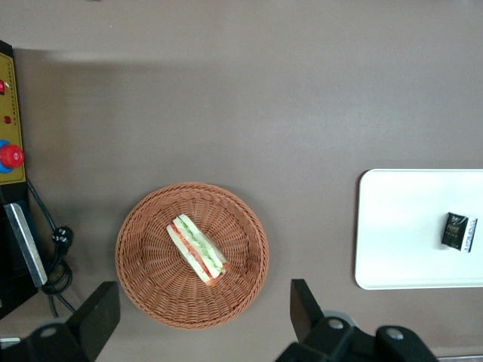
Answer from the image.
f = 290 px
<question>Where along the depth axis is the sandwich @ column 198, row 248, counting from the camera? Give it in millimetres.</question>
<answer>Maybe 527 mm.</answer>
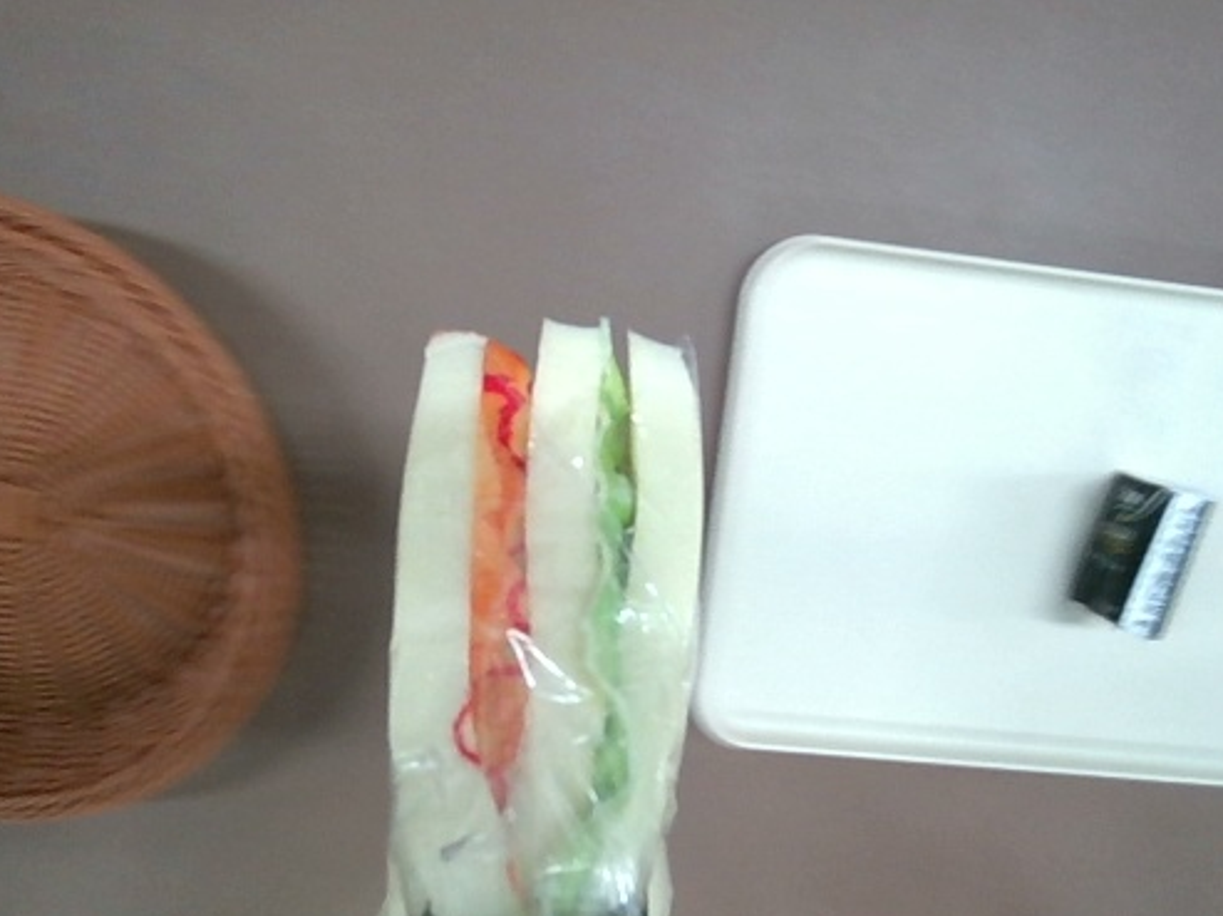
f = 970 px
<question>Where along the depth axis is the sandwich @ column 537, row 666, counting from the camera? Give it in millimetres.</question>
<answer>Maybe 120 mm.</answer>
